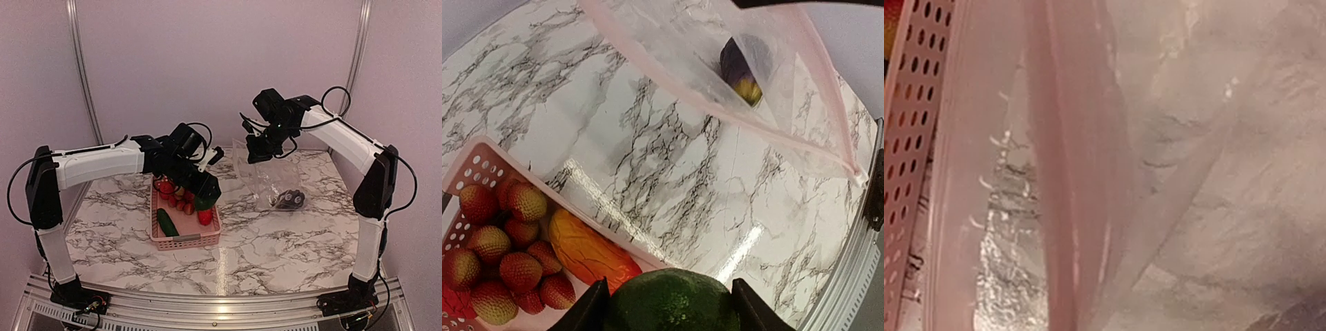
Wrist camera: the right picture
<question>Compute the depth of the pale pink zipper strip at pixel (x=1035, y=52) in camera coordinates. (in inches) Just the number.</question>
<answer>11.4</answer>
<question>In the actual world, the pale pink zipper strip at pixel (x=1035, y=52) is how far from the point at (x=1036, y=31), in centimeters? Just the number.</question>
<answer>1.3</answer>
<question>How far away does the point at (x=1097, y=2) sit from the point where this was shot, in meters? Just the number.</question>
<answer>0.288</answer>
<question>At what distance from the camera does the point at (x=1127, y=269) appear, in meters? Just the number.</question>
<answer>0.302</answer>
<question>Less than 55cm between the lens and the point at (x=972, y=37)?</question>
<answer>Yes</answer>
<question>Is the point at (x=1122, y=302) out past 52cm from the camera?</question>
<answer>No</answer>
